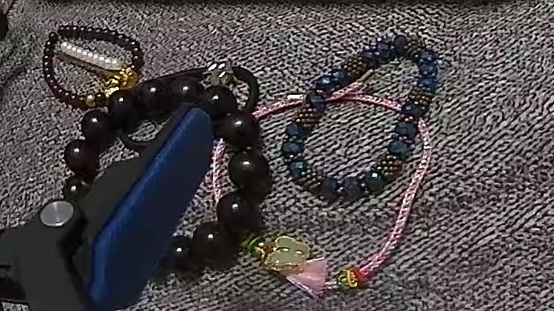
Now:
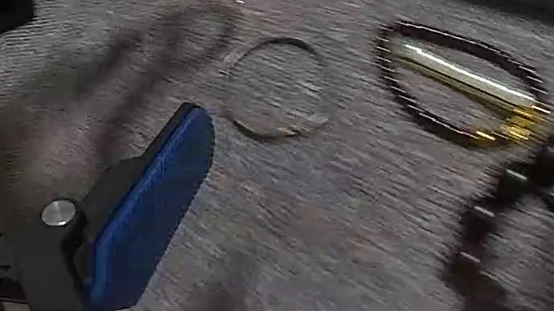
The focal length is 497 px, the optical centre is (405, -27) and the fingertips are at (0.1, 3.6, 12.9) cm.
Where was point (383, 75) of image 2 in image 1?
[45, 68]
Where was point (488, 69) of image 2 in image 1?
[108, 49]
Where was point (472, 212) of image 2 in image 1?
[69, 153]
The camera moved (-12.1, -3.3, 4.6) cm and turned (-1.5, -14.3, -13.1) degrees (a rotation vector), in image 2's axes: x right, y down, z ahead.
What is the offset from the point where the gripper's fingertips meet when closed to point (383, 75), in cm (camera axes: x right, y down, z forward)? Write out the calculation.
Match in image 1: (45, 68)
Lens distortion: too large to triangulate
Depth ~ 18.7 cm
Right of the camera = (x - centre x) * depth / focal length = (383 - 405) * 18.7 / 497 = -0.8 cm
Down from the camera = (y - centre y) * depth / focal length = (75 - (-27)) * 18.7 / 497 = 3.8 cm
From the fingertips = (right, down, depth) - fingertips = (-0.8, 3.8, 18.7) - (0.1, 3.6, 12.9) = (-0.9, 0.2, 5.8) cm
Between the fingers? no
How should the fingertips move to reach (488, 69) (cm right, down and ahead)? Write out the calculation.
Match in image 1: (108, 49)
Lens distortion: too large to triangulate
Depth ~ 18.6 cm
Right of the camera = (x - centre x) * depth / focal length = (488 - 405) * 18.6 / 497 = 3.1 cm
Down from the camera = (y - centre y) * depth / focal length = (69 - (-27)) * 18.6 / 497 = 3.6 cm
From the fingertips = (right, down, depth) - fingertips = (3.1, 3.6, 18.6) - (0.1, 3.6, 12.9) = (3.0, 0.0, 5.7) cm
Between the fingers? no
